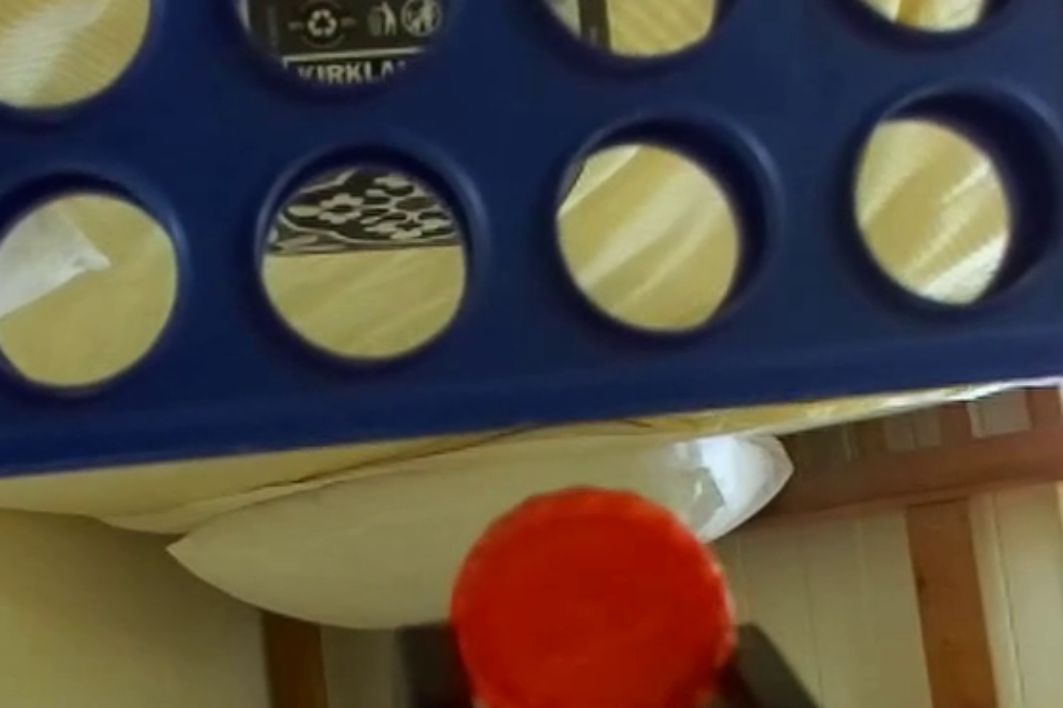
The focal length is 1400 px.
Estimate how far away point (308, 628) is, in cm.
214.5
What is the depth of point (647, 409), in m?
0.167
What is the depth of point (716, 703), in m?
0.156
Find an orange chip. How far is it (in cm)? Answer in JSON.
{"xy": [588, 600], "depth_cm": 15.5}
